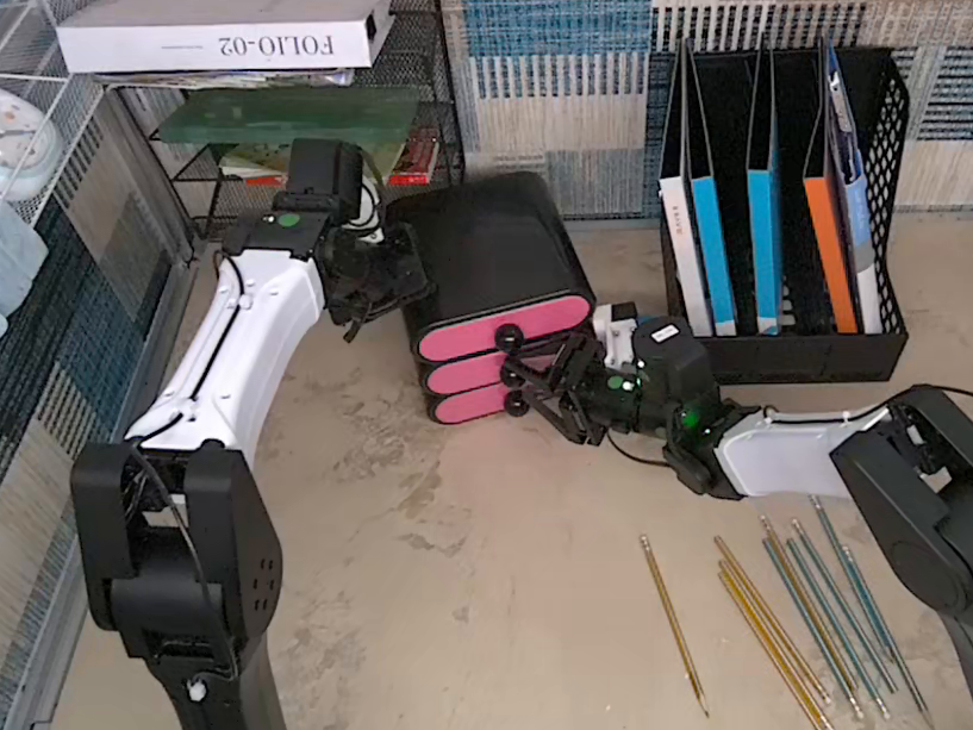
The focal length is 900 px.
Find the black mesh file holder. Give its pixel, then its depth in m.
(772, 251), 0.923 m
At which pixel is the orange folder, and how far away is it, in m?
(841, 287), 0.970 m
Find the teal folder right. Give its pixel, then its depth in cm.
(763, 210), 87.8 cm
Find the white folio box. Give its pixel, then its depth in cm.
(172, 26), 79.9 cm
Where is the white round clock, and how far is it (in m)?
(1, 141), 0.769 m
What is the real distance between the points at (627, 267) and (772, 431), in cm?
51.2
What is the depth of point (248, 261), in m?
0.636
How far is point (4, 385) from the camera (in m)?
0.893
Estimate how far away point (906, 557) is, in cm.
58.2
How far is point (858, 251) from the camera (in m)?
0.908
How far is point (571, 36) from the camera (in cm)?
105.5
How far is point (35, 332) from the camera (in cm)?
94.2
